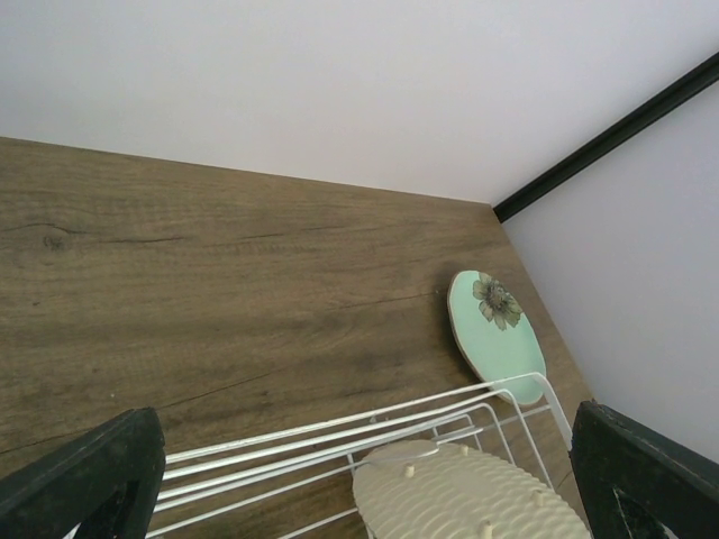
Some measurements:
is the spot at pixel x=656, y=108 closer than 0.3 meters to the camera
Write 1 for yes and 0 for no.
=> 0
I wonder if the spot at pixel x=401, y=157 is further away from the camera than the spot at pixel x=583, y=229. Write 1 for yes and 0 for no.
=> 0
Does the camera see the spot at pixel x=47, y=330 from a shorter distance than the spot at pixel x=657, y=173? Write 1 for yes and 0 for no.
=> 1
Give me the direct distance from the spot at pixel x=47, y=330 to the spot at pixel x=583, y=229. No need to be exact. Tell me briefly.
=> Looks like 0.81 meters.
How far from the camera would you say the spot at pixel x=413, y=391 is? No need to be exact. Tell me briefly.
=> Its depth is about 0.48 meters.
